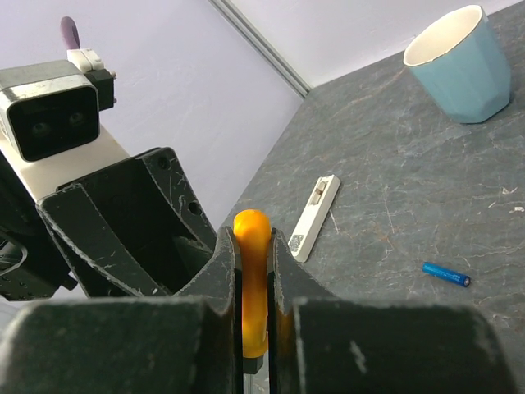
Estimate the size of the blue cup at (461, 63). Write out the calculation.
Actual span ~ 12.6 cm
Edge pixels: (434, 22), (495, 114)
Apparent span = sqrt((495 - 434)**2 + (114 - 22)**2) = 110 px
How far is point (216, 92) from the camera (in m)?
0.846
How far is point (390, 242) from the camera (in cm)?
37.2
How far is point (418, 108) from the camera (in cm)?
48.3
